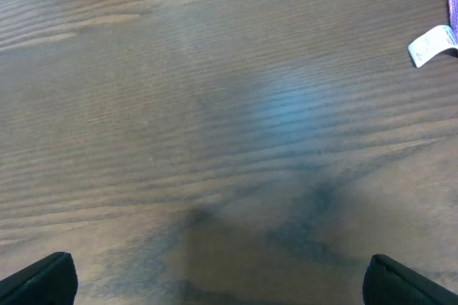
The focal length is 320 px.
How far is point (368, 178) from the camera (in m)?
0.181
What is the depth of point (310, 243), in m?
0.171
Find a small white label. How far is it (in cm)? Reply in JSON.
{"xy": [438, 41], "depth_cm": 21.1}
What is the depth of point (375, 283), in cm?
8.9
